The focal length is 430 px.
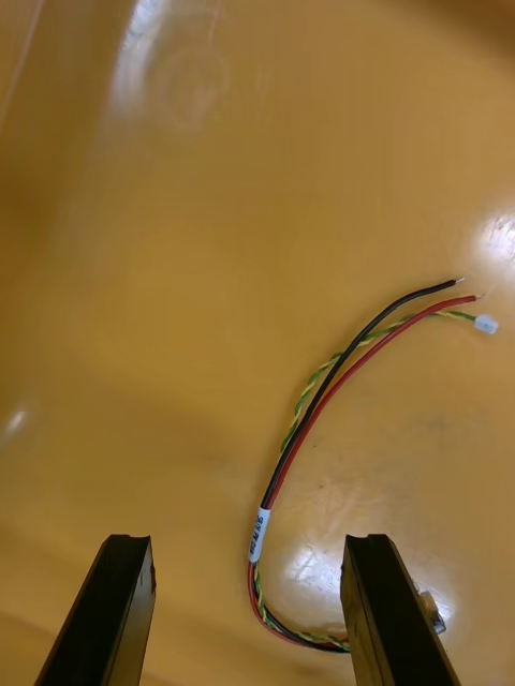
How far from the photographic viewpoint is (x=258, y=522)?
0.154m

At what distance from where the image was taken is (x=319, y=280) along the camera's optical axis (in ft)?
0.433

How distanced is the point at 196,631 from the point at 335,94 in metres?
0.201

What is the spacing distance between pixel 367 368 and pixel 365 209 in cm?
5.0

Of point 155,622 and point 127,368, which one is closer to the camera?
point 127,368

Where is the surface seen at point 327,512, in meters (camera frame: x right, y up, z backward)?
(0.029, -0.062, -0.154)

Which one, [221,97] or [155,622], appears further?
[155,622]

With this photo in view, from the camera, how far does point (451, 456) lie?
146 mm

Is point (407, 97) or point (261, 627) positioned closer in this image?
point (407, 97)

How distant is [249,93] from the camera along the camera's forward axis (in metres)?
0.119

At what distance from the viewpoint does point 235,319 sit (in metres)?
0.136

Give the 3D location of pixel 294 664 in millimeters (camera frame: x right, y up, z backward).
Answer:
(19, -134, -174)

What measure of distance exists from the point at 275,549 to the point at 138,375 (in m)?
0.084

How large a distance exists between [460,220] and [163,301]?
0.309ft

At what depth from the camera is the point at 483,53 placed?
0.115 meters

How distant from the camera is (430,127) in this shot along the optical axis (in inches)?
4.71

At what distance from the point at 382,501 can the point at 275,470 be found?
4.1 cm

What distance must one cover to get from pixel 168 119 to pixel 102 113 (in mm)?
20

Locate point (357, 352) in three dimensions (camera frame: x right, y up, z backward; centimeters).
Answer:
(3.5, -0.3, -13.8)

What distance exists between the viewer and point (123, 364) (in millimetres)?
142

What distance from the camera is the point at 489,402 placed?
5.53 inches
